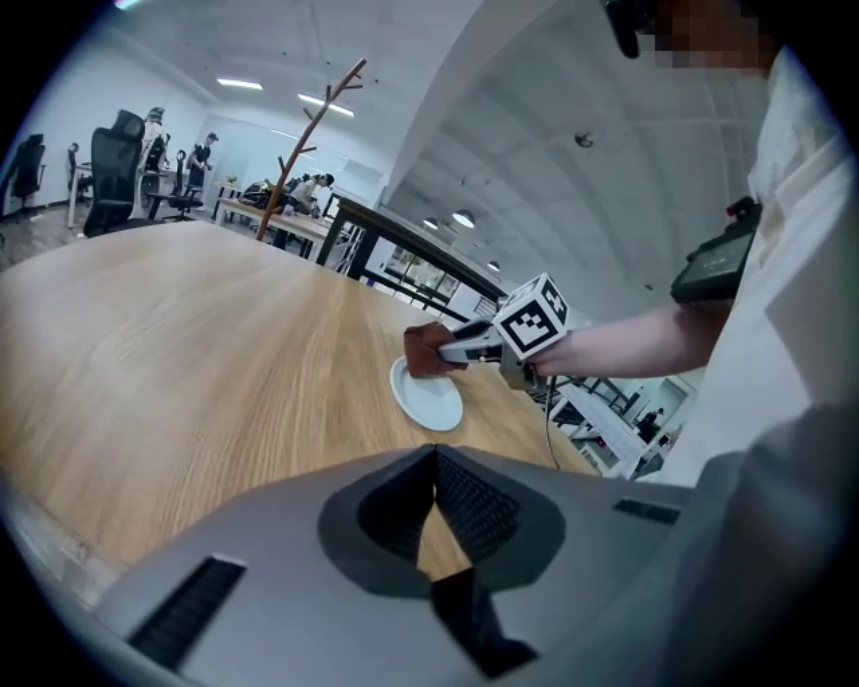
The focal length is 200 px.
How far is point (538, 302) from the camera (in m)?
0.212
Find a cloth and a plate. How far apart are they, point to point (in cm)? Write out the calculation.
Cloth: pixel (427, 353), depth ≈ 32.4 cm
Plate: pixel (427, 399), depth ≈ 30.6 cm
Difference in the image plane ≈ 7.0 cm
Depth difference = 32.4 - 30.6 = 1.8 cm
Total distance = √(difference in the image plane² + depth difference²) = √(7.0² + 1.8²) = 7.2 cm
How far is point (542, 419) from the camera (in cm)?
49.1
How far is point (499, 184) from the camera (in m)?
3.384
